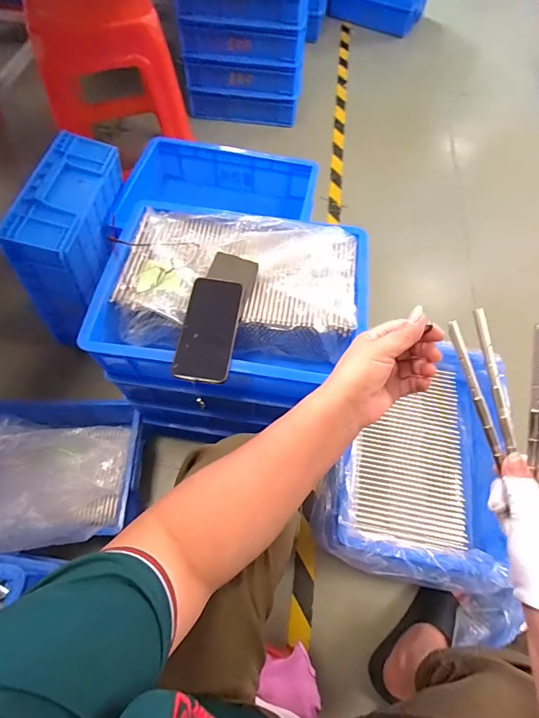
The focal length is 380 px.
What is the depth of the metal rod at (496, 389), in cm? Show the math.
Edges: (478, 308), (514, 452)
Real span ≈ 13.4 cm
Span in the image = √((514 - 478)² + (452 - 308)²) = 148 px
Depth = focal length · real span / span in the image = 380 · 13.4 / 148 = 34.4 cm
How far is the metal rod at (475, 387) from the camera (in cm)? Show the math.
Edges: (450, 321), (501, 465)
Real span ≈ 13.6 cm
Span in the image = √((501 - 450)² + (465 - 321)²) = 153 px
Depth = focal length · real span / span in the image = 380 · 13.6 / 153 = 33.8 cm
